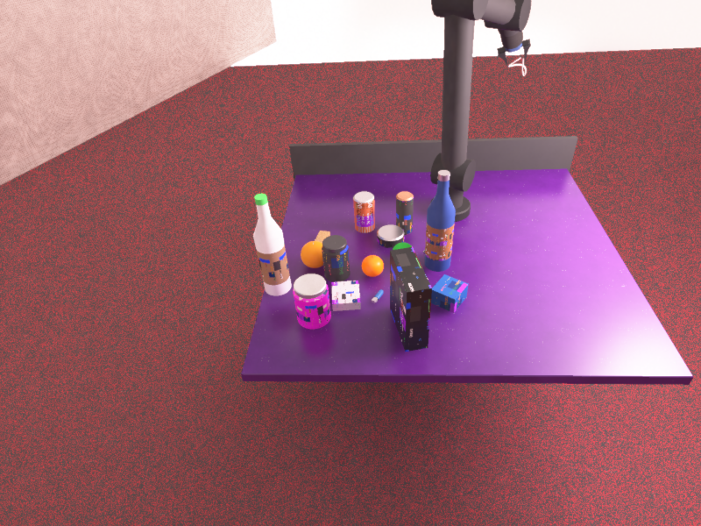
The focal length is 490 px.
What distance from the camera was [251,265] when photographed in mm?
2683

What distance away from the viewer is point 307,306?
1214mm

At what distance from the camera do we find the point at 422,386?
2.005 meters

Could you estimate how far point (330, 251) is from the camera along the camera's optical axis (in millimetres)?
1336

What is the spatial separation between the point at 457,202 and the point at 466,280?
0.324 meters

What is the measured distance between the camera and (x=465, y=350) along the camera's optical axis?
1191mm

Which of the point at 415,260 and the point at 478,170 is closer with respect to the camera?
the point at 415,260

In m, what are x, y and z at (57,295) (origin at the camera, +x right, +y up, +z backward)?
(-1.537, -0.172, -2.570)

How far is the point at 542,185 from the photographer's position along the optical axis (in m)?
1.762

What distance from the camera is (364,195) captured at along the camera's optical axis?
153.8 cm

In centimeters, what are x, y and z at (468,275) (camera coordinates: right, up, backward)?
(33.7, -3.6, -140.3)

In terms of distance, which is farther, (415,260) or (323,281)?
(323,281)

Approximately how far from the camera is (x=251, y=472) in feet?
5.764

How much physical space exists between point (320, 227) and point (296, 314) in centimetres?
40.6

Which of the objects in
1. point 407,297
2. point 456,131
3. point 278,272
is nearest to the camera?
point 407,297

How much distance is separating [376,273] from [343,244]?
131 millimetres

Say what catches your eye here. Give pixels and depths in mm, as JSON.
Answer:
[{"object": "box", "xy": [449, 293], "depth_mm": 1278}, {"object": "jar", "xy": [312, 301], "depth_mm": 1204}, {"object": "can", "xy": [364, 212], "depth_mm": 1535}, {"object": "bottle", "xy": [440, 227], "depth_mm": 1326}]

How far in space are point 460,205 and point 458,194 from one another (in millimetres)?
50
